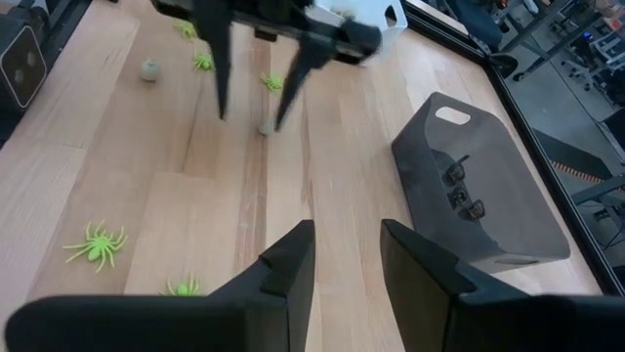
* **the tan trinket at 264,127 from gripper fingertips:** 24.0 centimetres
